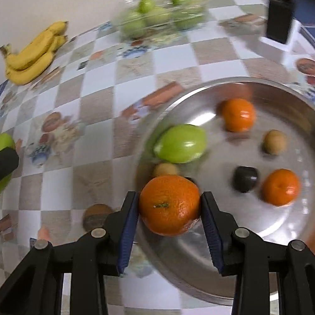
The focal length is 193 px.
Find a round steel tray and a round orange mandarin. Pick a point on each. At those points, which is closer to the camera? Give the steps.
Round steel tray: at (310, 230), depth ≈ 14.4 cm
Round orange mandarin: at (170, 204), depth ≈ 10.4 cm
Compare the depths: 10.4 < 14.4
Closer: round orange mandarin
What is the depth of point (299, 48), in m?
0.237
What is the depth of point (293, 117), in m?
0.186
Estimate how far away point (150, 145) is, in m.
0.201
